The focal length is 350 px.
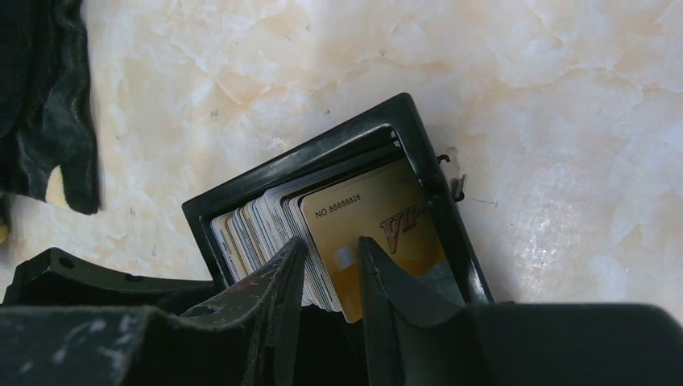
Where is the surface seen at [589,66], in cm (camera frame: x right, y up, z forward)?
(11.8, 6.2, 16.5)

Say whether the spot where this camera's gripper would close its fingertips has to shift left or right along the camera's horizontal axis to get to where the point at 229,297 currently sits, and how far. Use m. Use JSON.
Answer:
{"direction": "left", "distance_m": 0.023}

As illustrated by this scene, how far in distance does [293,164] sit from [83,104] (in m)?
0.24

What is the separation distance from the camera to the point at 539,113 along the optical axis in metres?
0.18

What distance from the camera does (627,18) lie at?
157 mm

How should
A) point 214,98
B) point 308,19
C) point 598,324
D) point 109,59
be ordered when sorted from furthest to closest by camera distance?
1. point 109,59
2. point 214,98
3. point 308,19
4. point 598,324

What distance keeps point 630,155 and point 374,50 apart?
0.14 meters

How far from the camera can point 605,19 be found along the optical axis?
0.16m

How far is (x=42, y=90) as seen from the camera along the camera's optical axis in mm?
279

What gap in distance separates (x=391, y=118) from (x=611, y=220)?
13.3 cm

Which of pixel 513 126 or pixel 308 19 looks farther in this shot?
pixel 308 19

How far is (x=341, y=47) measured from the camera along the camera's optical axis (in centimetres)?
20.5

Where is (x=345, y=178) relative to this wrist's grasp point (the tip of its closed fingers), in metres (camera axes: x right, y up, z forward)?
(0.005, 0.028, 0.001)

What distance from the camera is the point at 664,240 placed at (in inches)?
6.59

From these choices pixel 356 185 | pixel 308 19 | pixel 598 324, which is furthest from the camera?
pixel 308 19

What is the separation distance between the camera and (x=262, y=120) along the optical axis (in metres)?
0.23

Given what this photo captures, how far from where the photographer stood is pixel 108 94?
0.910 feet

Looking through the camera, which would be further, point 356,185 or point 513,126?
point 513,126

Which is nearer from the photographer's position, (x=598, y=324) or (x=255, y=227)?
(x=598, y=324)

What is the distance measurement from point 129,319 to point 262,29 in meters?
0.22

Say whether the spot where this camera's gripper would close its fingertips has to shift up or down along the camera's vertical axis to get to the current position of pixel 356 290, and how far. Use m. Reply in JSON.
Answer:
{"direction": "down", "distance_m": 0.019}

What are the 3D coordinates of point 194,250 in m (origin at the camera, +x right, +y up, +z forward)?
(-0.117, -0.044, 0.276)

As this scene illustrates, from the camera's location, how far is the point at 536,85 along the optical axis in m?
0.17

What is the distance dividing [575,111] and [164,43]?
0.26 metres

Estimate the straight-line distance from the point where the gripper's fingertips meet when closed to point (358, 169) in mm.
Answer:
34

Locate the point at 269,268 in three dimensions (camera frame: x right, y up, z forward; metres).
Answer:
(-0.022, -0.022, 0.105)

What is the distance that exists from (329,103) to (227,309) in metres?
0.16
